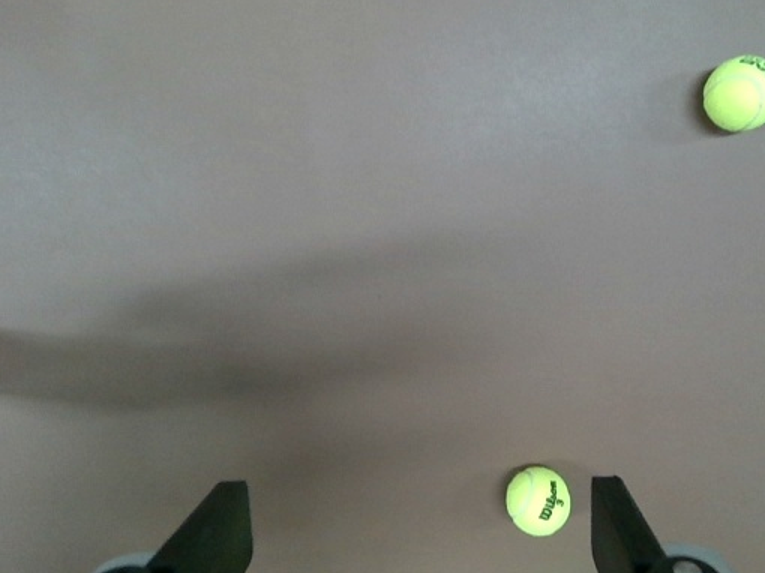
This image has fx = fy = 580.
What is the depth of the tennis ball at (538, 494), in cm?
57.2
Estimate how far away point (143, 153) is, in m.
0.585
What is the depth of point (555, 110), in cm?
57.1
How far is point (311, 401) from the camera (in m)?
0.638
